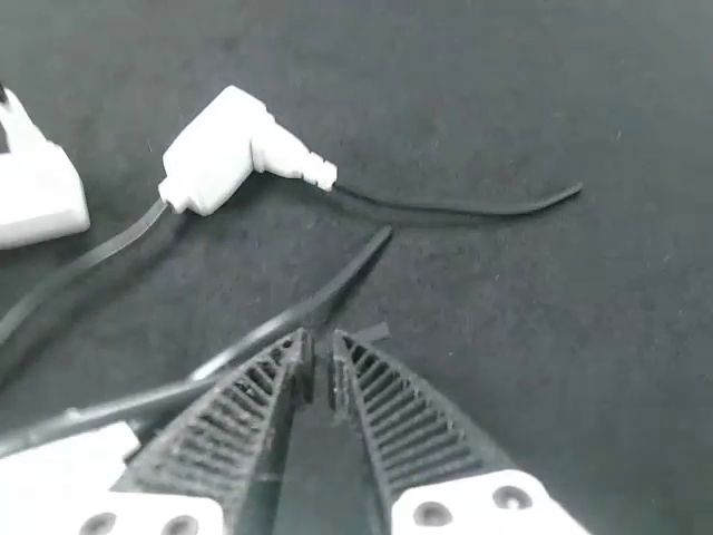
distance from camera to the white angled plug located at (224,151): 8.1 inches
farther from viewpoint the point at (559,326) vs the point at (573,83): the point at (573,83)
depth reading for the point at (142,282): 7.7 inches
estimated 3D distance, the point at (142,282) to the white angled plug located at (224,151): 2.4 inches
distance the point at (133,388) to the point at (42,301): 1.9 inches
